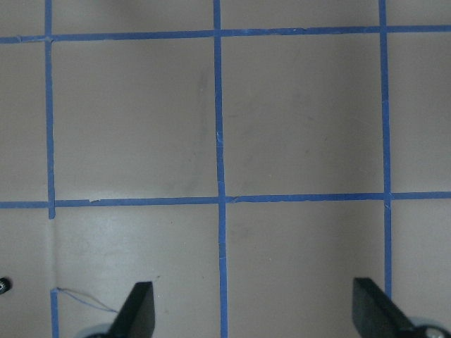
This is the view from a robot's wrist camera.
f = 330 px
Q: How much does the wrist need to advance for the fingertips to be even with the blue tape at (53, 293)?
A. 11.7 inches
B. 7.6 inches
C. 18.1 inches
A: A. 11.7 inches
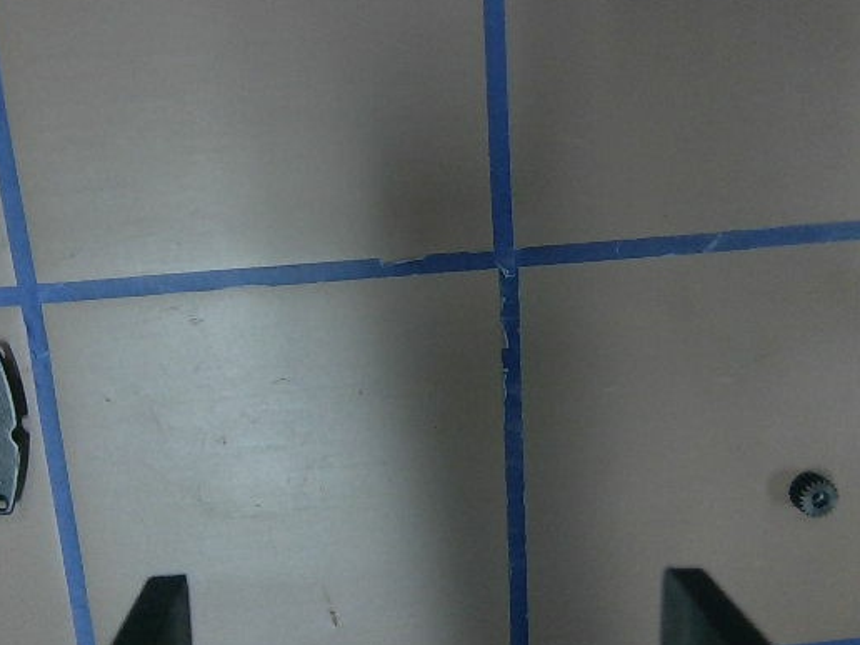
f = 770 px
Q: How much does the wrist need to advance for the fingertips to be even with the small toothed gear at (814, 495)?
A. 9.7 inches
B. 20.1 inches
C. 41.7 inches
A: A. 9.7 inches
